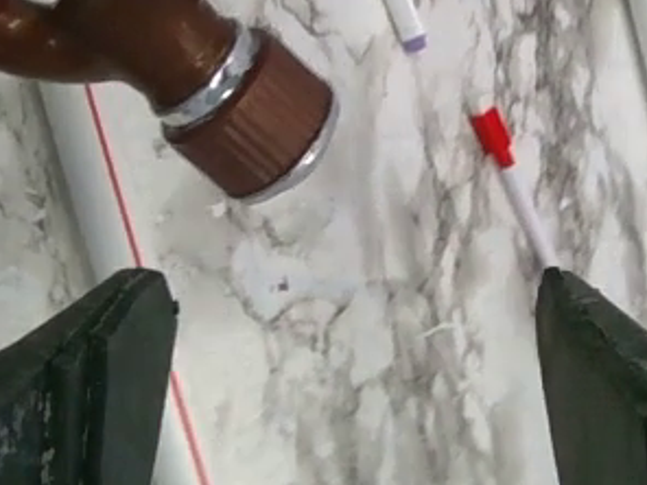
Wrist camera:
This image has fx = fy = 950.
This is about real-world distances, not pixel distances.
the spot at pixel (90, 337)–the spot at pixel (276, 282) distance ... 31.8 cm.
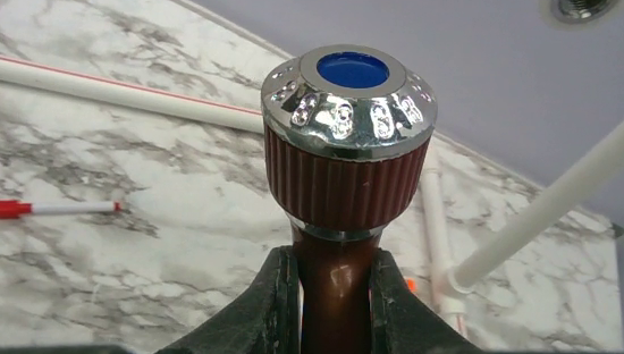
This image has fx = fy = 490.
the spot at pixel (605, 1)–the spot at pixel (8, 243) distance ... 46.9 cm.
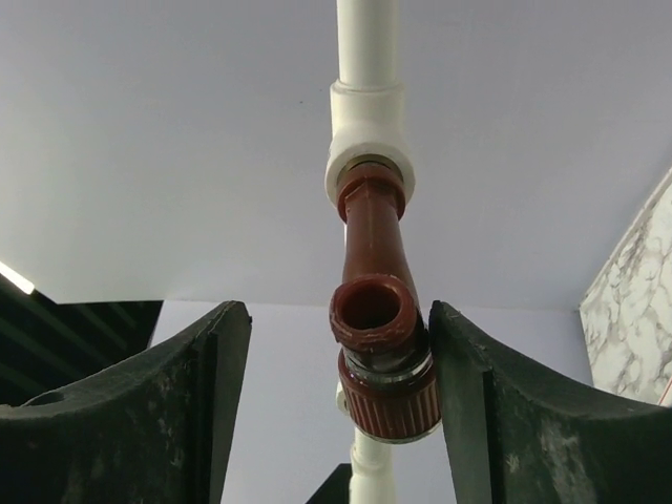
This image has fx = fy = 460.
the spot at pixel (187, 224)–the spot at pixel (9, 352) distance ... 194.0 cm.
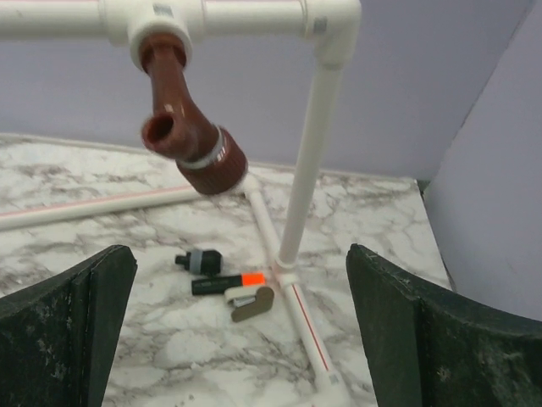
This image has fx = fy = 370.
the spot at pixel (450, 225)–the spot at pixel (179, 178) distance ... 50.1 cm.
